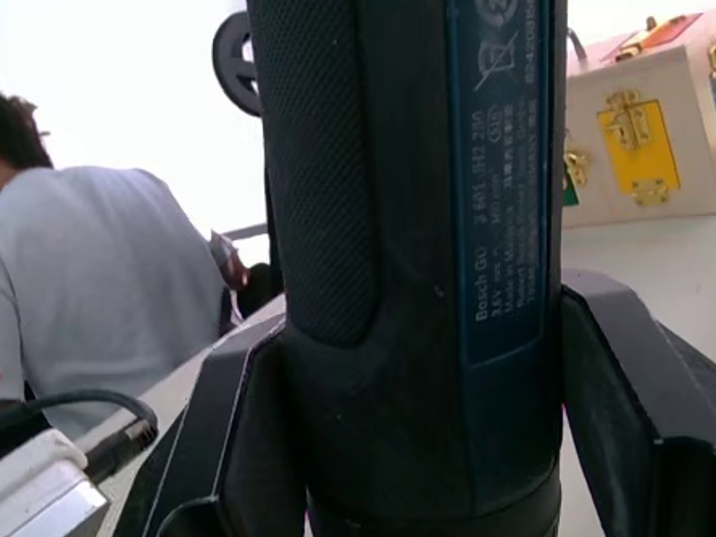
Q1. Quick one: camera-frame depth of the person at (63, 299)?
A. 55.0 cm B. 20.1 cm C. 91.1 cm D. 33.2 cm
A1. C

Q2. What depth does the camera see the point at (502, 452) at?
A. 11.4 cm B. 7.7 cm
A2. B

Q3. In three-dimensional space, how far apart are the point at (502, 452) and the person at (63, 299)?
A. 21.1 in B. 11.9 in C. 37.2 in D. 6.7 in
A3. C

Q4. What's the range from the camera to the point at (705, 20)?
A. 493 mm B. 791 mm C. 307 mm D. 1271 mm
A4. A

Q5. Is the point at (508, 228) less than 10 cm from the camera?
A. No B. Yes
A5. B

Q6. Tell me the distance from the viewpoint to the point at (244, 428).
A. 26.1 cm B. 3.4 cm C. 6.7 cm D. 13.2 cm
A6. C

